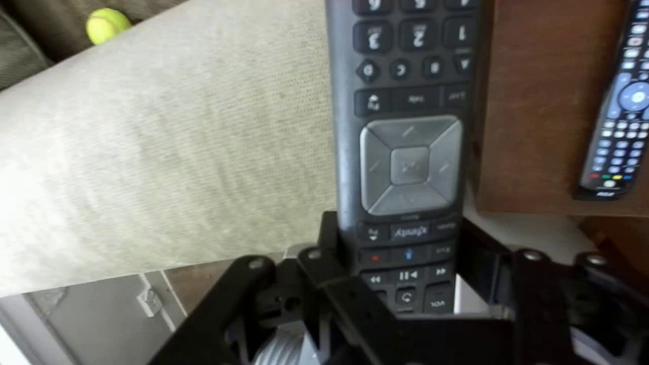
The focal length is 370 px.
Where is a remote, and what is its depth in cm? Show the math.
Pixel: (410, 167)
Endpoints: (336, 157), (465, 157)
Size in the image = 465 - 336 = 129 px
Real size ≈ 4.7 cm
Distance = focal length × real size / size in the image = 370 × 4.7 / 129 = 13.5 cm
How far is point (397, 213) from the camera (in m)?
0.14
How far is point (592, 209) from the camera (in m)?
0.40
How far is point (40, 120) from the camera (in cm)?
37.5
